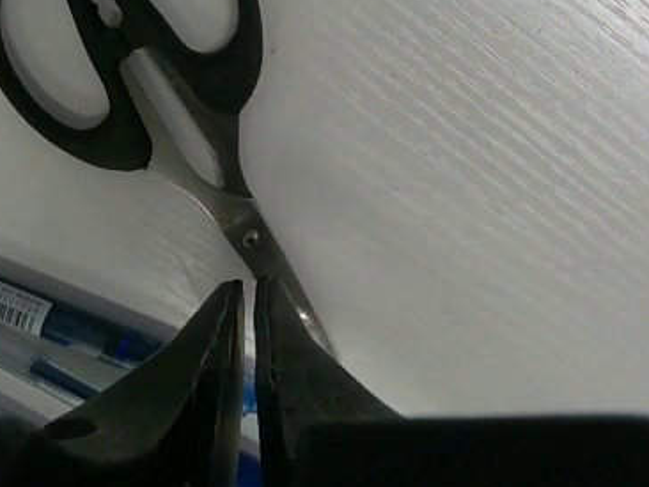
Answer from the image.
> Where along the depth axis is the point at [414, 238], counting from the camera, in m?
I'd estimate 0.159 m.
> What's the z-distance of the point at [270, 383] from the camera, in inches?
Close to 3.6 in.
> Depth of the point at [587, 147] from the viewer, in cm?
15.1 cm.
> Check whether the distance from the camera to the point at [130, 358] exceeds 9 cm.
yep
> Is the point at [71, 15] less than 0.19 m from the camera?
yep
